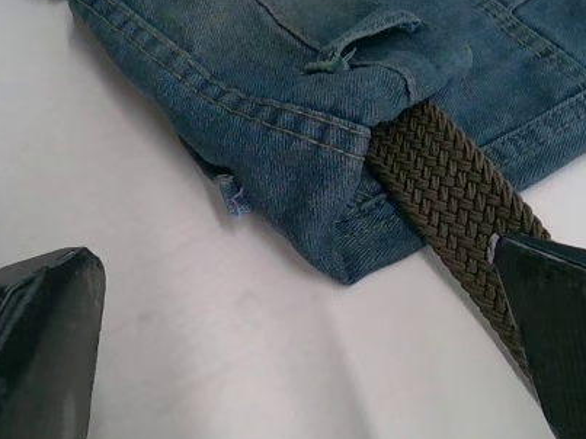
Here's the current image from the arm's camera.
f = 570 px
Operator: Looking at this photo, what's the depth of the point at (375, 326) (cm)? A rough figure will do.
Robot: 18
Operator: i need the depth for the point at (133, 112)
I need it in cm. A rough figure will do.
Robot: 22
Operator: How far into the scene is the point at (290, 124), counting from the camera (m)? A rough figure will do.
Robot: 0.18
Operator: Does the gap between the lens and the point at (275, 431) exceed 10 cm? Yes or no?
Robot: Yes
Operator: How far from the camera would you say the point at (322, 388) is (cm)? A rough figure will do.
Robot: 17
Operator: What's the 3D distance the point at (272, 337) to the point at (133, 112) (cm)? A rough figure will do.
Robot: 11
